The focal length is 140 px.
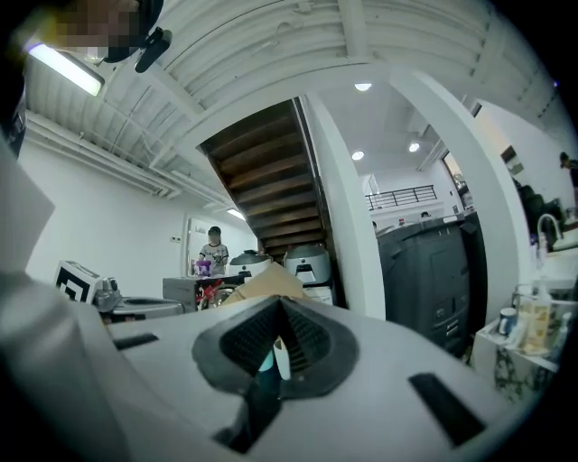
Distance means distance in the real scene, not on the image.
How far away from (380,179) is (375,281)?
724.3 centimetres

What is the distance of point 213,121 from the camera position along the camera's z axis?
1.093 meters

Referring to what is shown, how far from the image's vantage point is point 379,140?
3867mm

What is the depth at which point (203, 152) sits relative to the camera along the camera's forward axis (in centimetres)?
148.6

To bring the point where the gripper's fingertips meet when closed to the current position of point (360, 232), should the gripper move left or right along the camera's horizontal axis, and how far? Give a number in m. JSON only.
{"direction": "right", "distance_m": 0.384}

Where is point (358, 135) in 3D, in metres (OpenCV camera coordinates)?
(2.676, -3.295, 3.815)

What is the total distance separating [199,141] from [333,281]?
2247 mm

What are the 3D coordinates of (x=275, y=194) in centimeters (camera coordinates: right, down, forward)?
(-10.5, -52.9, 196.8)

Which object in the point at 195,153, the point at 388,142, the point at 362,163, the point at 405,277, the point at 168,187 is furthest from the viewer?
the point at 362,163

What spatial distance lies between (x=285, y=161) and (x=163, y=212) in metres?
2.332

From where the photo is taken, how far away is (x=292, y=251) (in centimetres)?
156.3

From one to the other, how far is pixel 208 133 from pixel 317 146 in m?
1.267

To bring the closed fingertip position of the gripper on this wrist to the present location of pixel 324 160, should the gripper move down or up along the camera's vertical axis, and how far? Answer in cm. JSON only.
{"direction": "up", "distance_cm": 72.4}

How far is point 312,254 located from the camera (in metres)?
1.438

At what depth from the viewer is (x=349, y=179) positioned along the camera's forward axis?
2.190 feet

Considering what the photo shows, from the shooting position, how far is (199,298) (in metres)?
0.765

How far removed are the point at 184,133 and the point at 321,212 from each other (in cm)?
205.4

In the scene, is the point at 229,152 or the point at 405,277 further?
the point at 229,152

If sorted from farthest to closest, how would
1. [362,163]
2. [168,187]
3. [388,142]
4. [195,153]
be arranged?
[362,163], [388,142], [168,187], [195,153]

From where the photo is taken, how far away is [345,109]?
9.537ft

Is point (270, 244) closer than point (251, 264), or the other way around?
point (251, 264)

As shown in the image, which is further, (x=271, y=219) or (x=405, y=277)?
(x=271, y=219)

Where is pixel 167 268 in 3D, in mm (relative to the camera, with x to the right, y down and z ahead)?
(-2043, 683, 1964)

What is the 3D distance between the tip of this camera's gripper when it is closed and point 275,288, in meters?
0.563

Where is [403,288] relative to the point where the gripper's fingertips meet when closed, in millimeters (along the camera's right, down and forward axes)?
(661, 261, 453)

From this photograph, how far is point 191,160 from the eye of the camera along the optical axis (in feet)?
5.077

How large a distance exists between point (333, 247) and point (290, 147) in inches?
69.79
